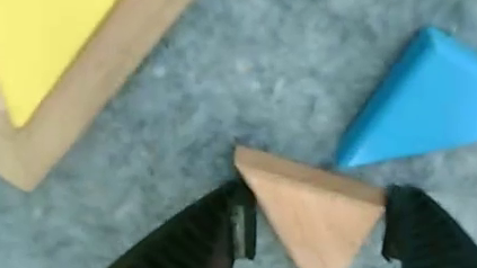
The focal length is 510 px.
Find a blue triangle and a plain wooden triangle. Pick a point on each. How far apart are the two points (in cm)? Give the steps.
Blue triangle: pixel (444, 103), depth ≈ 9.5 cm
Plain wooden triangle: pixel (311, 215), depth ≈ 11.1 cm
Offset in the image plane ≈ 3.5 cm
Depth offset = 11.1 - 9.5 = 1.6 cm
Total distance = sqrt(offset in the image plane^2 + depth offset^2) = sqrt(3.5^2 + 1.6^2) = 3.8 cm
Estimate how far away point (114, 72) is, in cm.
9.5
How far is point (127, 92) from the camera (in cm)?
10.7
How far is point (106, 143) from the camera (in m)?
0.113
